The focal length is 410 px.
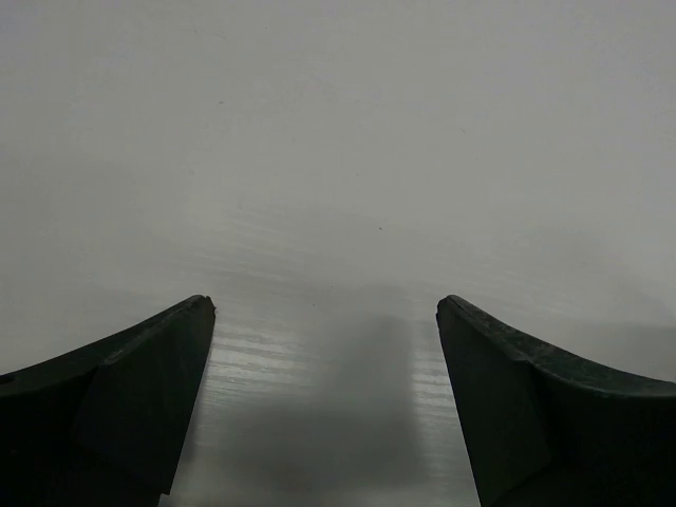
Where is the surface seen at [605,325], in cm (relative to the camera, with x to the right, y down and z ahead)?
(12.0, 3.0, 18.5)

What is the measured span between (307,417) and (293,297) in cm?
4.5

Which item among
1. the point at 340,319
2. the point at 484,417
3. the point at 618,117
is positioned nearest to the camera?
the point at 484,417

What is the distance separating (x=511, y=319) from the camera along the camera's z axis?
0.581 ft

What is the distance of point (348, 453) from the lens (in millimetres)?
146

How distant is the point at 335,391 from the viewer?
152 millimetres

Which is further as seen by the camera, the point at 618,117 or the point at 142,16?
the point at 618,117

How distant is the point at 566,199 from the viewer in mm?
207

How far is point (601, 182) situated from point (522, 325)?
3.89 inches

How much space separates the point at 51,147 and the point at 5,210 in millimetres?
30

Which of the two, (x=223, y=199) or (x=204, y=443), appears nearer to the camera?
(x=204, y=443)

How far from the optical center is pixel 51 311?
14.2cm

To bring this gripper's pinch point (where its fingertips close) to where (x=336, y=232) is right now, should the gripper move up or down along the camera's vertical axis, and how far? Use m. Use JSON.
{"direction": "up", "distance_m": 0.027}

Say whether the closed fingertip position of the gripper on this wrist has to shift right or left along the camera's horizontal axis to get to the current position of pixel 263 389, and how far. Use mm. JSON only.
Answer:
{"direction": "left", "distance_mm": 22}

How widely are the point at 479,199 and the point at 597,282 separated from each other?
68 millimetres

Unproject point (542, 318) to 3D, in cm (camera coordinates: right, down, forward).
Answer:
(8.8, 2.6, 18.0)

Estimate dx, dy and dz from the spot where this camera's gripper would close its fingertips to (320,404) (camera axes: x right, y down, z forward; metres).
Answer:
(-0.002, 0.036, 0.000)

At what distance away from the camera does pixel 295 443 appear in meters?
0.14

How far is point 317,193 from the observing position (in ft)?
0.59

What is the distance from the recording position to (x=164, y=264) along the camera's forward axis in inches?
6.12

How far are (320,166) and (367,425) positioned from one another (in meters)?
0.11

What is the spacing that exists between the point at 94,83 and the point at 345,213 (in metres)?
0.12

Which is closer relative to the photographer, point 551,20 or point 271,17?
point 271,17

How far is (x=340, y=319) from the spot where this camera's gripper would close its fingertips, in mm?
16

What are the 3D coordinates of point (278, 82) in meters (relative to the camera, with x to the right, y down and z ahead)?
(-0.030, -0.084, 0.195)

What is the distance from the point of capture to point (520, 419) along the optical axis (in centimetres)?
8.8

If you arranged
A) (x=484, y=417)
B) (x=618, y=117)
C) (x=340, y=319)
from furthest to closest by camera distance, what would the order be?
(x=618, y=117), (x=340, y=319), (x=484, y=417)
